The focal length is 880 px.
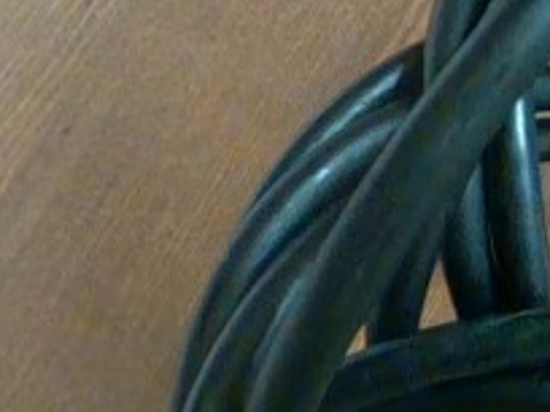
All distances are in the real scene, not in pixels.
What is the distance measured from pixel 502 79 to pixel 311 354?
0.032 m

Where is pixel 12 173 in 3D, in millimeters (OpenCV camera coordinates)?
(-125, -15, 408)

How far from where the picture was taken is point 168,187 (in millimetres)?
384

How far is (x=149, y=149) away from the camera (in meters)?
0.393

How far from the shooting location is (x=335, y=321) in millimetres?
82

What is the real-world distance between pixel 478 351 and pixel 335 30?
0.306 meters

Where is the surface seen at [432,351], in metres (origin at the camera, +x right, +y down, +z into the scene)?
(0.017, 0.016, 0.099)

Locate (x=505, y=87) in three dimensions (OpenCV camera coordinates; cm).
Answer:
(2.2, -1.1, 8.4)

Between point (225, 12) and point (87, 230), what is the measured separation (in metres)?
0.120

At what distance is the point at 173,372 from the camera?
351mm

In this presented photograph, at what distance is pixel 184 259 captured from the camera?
0.368 metres

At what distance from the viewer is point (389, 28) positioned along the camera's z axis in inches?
15.10

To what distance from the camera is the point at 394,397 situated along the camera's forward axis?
104mm

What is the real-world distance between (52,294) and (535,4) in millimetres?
324

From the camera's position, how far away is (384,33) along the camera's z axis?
0.383 meters

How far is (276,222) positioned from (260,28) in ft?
1.034

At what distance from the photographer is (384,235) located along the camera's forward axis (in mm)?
83
